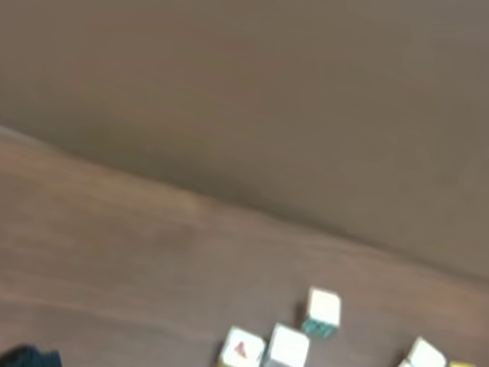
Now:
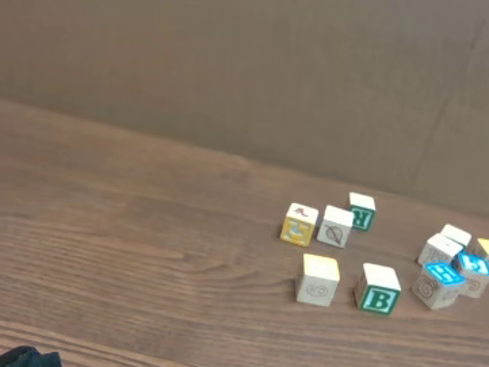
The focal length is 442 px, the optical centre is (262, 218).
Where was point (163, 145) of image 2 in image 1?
[88, 182]
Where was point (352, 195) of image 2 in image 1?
[314, 295]
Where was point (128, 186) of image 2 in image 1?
[29, 285]
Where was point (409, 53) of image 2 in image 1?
[421, 109]
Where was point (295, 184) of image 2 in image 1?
[252, 249]
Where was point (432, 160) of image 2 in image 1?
[426, 222]
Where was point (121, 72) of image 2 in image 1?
[29, 70]
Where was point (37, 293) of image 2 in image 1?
out of view
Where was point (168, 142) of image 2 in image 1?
[97, 174]
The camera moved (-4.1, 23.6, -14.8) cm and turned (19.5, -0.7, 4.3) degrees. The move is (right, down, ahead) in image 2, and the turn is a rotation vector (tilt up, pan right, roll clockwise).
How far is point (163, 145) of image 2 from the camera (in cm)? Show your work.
Same point in image 1: (88, 182)
Lens distortion: small
Without the rotation = (88, 182) rotated by (-19.5, 0.7, -4.3) degrees = (92, 348)
Disparity in y = 348 - 145 = 203 px
Pixels from centre = 348 - 218 = 130 px
Depth = (focal length * move down - pixels from centre * move ahead) / disparity = (442 * 23.6 - 130 * (-14.8)) / 203 = (10431.2 - (-1924)) / 203 = 12355.2 / 203 = 60.9 cm
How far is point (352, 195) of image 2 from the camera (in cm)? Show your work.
Same point in image 1: (314, 295)
Lens distortion: small
Without the rotation = (314, 295) rotated by (-19.5, 0.7, -4.3) degrees = (339, 462)
Disparity in y = 462 - 195 = 267 px
Pixels from centre = 462 - 218 = 244 px
Depth = (focal length * move down - pixels from centre * move ahead) / disparity = (442 * 23.6 - 244 * (-14.8)) / 267 = (10431.2 - (-3611.2)) / 267 = 14042.4 / 267 = 52.6 cm
